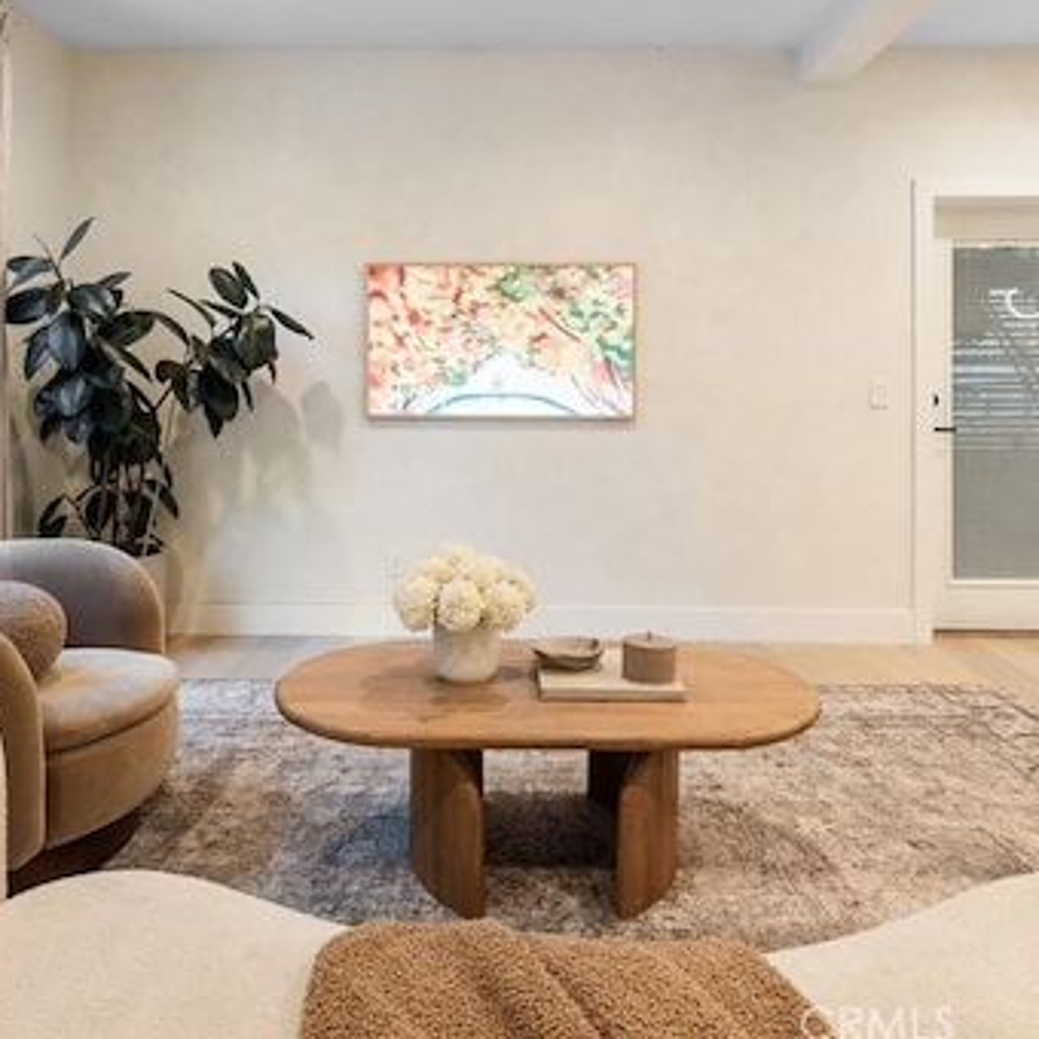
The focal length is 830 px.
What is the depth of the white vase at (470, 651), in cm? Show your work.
Endpoints: (430, 654), (501, 654)
Actual size ≈ 17.3 cm
Apparent size = 501 − 430 = 71 px
Distance = focal length × actual size ÷ apparent size = 830 × 17.3 ÷ 71 = 202.2 cm
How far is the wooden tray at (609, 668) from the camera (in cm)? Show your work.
Endpoints: (536, 679), (681, 679)
Actual size ≈ 33.8 cm
Apparent size = 681 − 536 = 145 px
Distance = focal length × actual size ÷ apparent size = 830 × 33.8 ÷ 145 = 193.5 cm
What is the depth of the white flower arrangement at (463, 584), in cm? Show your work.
Endpoints: (392, 595), (534, 594)
Actual size ≈ 34.4 cm
Apparent size = √((534 − 392)² + (595 − 594)²) = 142 px
Distance = focal length × actual size ÷ apparent size = 830 × 34.4 ÷ 142 = 201.1 cm
